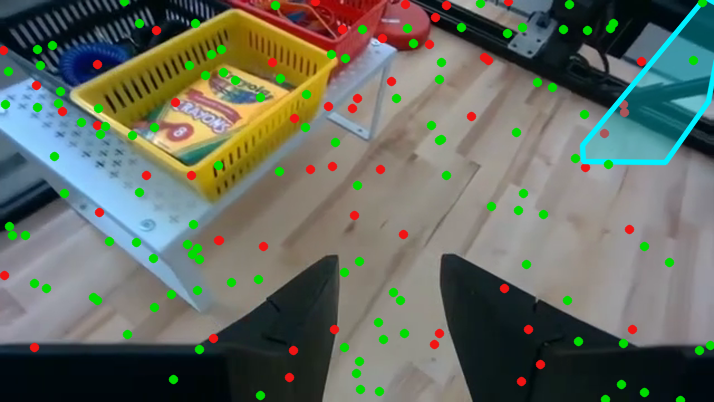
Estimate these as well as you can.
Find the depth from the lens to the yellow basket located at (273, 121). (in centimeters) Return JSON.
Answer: {"value_cm": 25.8}
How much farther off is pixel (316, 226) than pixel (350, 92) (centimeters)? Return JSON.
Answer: {"value_cm": 6.3}
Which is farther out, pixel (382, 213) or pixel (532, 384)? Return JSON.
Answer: {"value": "pixel (382, 213)"}
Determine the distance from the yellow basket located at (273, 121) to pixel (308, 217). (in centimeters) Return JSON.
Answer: {"value_cm": 18.5}
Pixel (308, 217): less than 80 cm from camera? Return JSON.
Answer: {"value": true}
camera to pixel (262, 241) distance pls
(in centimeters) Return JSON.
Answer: {"value_cm": 40.2}
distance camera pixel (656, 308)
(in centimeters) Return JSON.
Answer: {"value_cm": 41.2}
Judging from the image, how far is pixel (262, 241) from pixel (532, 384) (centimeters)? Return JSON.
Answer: {"value_cm": 36.8}
